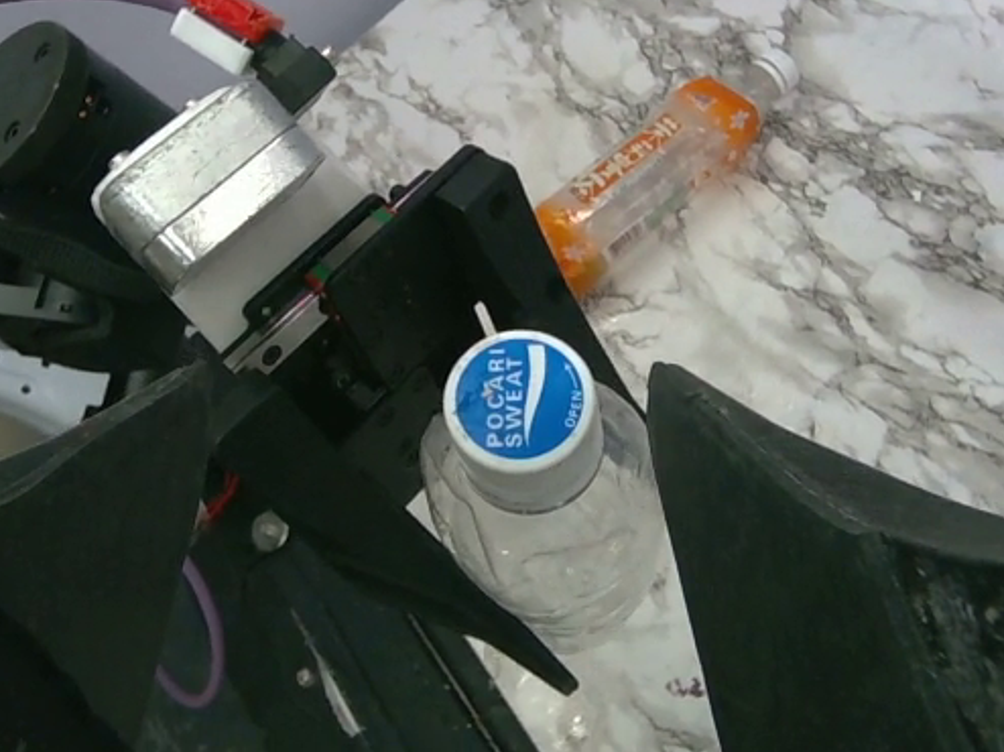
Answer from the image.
Estimate depth: the cap @ (521,411). Give it in mm. -> approximately 151 millimeters
Distance, the cap @ (521,411) to the bottle @ (639,183) in mm? -> approximately 391 millimeters
What's the depth of the bottle @ (639,183) in this frame in mm? -> approximately 517 millimeters
need width of the cap @ (521,411)
Give it in mm. -> approximately 28 millimeters
